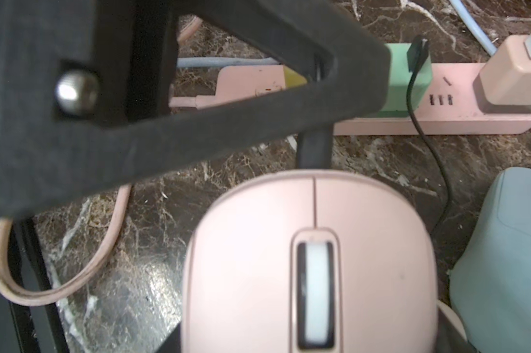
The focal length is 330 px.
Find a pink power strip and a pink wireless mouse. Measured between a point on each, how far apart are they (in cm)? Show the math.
Pink power strip: at (447, 112), depth ≈ 22.2 cm
Pink wireless mouse: at (308, 313), depth ≈ 6.5 cm
Gap in the image plane ≈ 10.4 cm
Depth gap = 22.2 - 6.5 = 15.7 cm
Total distance = √(gap in the image plane² + depth gap²) = √(10.4² + 15.7²) = 18.8 cm
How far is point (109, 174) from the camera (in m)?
0.057
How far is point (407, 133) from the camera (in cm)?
24.1
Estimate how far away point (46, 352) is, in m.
0.193
